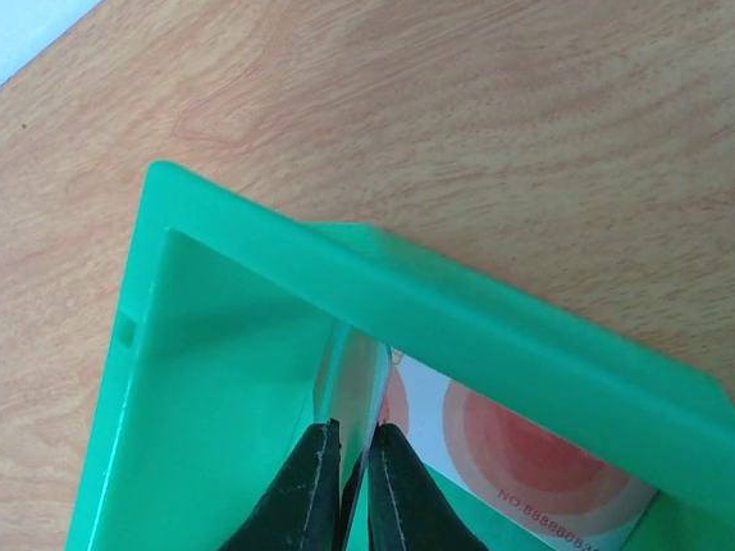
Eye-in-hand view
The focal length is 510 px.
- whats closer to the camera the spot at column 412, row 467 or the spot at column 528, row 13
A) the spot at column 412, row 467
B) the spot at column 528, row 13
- A
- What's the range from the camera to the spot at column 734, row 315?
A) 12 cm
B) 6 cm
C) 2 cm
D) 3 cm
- A
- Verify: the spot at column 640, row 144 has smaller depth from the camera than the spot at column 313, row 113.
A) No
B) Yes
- B
